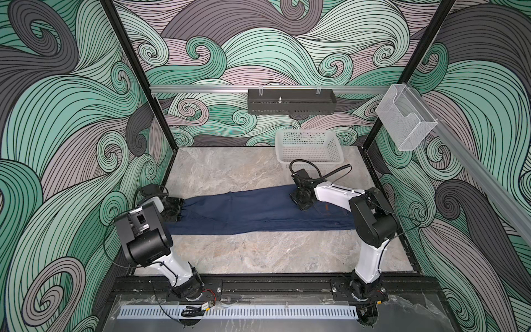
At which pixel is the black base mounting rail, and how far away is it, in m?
(229, 289), 0.758 m
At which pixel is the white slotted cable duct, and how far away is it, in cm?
(158, 312), 70.7 cm
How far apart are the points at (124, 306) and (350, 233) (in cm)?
92.6
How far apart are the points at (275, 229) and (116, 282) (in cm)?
65.6
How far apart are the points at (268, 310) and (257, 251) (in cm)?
20.5
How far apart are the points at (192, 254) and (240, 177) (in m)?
0.443
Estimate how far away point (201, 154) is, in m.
1.216
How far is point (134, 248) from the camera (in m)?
0.460
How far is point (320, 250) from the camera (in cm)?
84.9
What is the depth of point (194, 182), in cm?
107.9
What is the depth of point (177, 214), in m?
0.849
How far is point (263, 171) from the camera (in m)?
1.129
